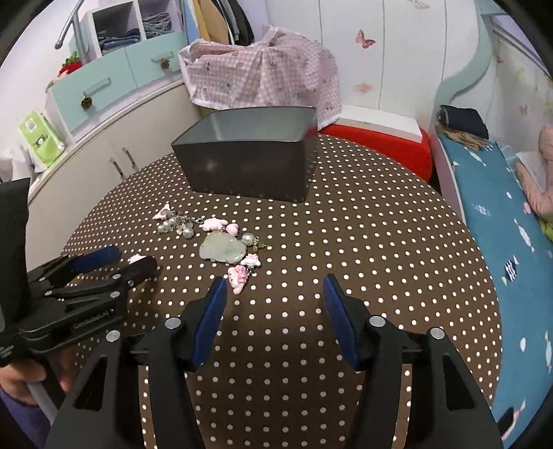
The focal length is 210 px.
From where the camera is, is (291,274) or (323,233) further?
(323,233)

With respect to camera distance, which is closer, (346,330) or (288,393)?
(346,330)

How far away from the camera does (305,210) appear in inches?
8.07

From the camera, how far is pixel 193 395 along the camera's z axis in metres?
0.109

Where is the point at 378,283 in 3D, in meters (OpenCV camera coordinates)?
(0.082, 0.041, 0.147)

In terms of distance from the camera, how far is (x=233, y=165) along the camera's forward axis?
199 millimetres

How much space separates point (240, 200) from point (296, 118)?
0.113m

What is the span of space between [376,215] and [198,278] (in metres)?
0.174

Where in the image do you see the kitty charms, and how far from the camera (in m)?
[238, 276], 0.158 m

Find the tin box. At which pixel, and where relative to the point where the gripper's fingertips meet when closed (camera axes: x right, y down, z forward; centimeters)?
(249, 159), offset (-2.2, -10.1, 5.8)

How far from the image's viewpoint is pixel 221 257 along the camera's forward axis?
0.174 m

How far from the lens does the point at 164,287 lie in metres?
0.169

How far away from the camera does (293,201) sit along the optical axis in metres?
0.212

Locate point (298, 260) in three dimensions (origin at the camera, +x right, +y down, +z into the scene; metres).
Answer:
(0.021, 0.024, 0.171)

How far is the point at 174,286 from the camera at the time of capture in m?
0.169

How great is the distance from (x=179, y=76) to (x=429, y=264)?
1268mm

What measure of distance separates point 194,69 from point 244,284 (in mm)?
1034

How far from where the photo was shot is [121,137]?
0.639 metres

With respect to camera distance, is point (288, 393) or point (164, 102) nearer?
point (288, 393)

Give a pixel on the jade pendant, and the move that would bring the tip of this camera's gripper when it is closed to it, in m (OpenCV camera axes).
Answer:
(223, 247), offset (-0.042, -0.022, 0.049)

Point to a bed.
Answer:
(501, 207)
